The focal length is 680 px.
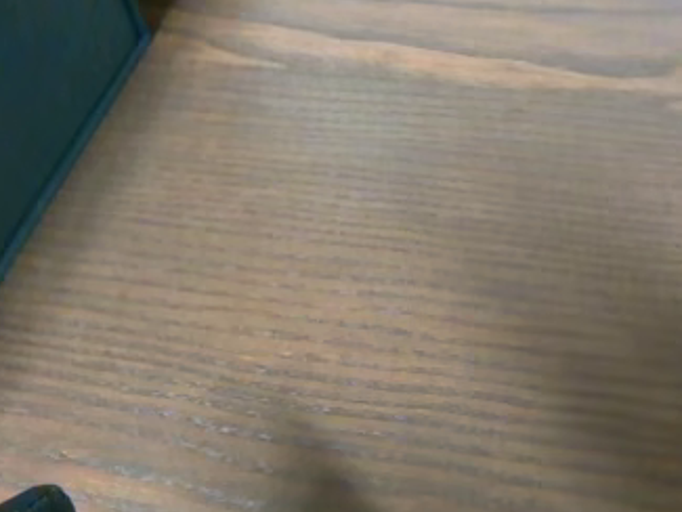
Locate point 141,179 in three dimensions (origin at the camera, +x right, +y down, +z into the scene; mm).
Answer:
(-63, -24, 224)

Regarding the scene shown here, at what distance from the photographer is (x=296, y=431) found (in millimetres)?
170

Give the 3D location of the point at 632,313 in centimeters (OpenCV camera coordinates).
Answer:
(8.1, 1.6, 18.2)

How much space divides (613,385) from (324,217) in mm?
97

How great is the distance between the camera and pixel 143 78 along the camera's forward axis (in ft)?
0.83

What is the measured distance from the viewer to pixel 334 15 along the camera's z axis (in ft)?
0.88

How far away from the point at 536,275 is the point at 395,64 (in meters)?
0.10

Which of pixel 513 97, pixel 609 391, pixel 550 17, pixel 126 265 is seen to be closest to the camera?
pixel 609 391

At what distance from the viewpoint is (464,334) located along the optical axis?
7.19 inches

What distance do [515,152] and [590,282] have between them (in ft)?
0.18

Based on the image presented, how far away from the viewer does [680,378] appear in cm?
17.0

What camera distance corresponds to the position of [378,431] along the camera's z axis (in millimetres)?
168

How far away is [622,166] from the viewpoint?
0.21m

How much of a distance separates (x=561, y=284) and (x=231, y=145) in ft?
0.38

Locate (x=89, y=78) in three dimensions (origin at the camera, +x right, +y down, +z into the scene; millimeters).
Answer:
(-82, -58, 233)

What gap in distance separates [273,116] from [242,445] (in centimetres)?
11.6

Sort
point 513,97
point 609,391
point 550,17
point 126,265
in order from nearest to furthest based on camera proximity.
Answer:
1. point 609,391
2. point 126,265
3. point 513,97
4. point 550,17

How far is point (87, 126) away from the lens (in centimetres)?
23.5

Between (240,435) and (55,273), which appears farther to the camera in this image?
(55,273)

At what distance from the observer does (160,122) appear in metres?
0.24

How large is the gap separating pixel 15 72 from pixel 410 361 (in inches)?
5.34

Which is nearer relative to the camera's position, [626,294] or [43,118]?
[626,294]

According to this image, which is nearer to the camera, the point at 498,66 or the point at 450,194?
the point at 450,194
